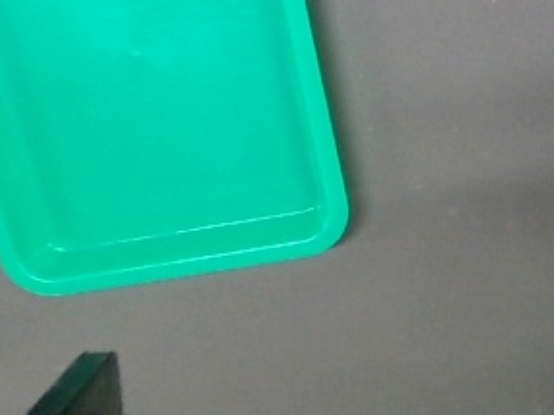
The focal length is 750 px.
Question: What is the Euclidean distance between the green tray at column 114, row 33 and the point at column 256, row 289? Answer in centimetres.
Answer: ~21.9 centimeters.

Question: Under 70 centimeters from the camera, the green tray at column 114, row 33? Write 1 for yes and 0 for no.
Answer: 1

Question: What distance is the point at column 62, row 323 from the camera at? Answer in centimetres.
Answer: ~63.7 centimeters.

